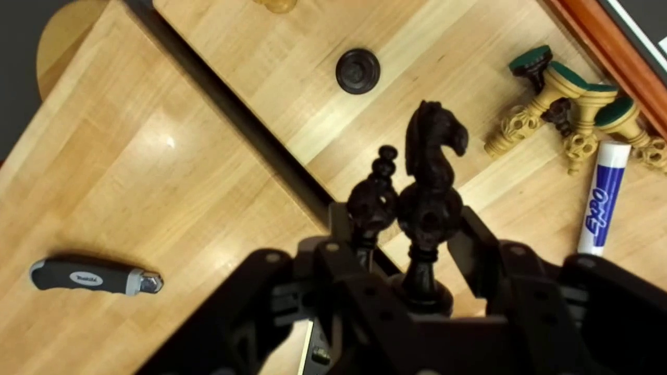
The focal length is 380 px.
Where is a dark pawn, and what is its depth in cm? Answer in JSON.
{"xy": [358, 71], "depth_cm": 30.8}
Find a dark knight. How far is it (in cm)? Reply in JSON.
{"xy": [432, 211], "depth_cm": 14.1}
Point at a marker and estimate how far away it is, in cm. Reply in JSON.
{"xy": [604, 200], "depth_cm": 28.9}
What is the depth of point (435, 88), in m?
0.312
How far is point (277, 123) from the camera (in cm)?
35.2
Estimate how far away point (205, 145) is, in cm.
37.5
